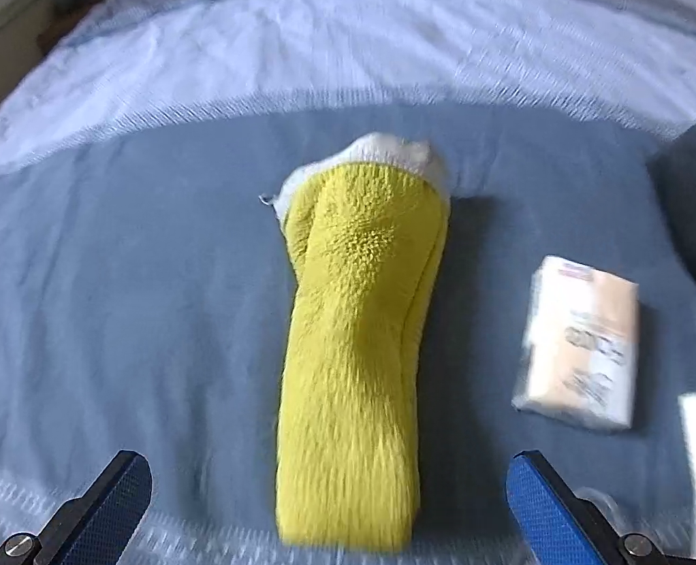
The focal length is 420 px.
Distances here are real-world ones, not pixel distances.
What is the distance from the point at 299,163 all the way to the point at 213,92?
5.18 inches

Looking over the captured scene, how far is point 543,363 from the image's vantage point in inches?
6.11

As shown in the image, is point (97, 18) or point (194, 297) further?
point (97, 18)

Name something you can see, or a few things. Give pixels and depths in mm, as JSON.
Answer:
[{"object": "rolled yellow towel", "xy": [353, 353], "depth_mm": 146}]

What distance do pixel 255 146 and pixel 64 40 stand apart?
2.011 ft

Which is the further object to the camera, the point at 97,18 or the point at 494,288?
the point at 97,18

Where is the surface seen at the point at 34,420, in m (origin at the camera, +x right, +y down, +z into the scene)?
(-0.169, 0.069, 0.171)

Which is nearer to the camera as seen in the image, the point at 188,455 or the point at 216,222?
the point at 188,455

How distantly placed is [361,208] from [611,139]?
0.716ft

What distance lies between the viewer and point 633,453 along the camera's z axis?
145 millimetres

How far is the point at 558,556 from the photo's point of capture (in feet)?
0.221

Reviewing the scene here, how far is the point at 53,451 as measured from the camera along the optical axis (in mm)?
162

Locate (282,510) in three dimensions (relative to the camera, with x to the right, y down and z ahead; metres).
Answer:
(-0.022, 0.079, 0.129)

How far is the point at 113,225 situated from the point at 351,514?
0.222 metres

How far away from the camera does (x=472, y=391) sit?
0.168 meters

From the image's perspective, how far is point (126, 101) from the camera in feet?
1.075

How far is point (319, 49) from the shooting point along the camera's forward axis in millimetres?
336

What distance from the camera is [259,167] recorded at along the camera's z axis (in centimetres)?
25.1
